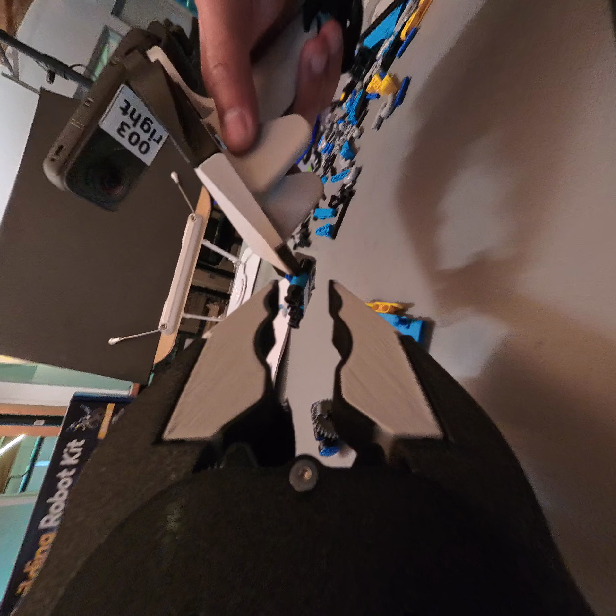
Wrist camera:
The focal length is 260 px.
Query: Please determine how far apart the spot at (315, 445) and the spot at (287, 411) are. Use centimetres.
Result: 6.3 centimetres
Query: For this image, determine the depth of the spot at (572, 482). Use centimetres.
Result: 9.4 centimetres
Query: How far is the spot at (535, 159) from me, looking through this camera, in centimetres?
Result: 13.1 centimetres
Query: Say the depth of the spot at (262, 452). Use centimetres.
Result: 26.1 centimetres
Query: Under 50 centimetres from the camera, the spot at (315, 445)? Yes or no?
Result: yes
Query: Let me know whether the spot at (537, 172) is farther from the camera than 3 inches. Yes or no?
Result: yes
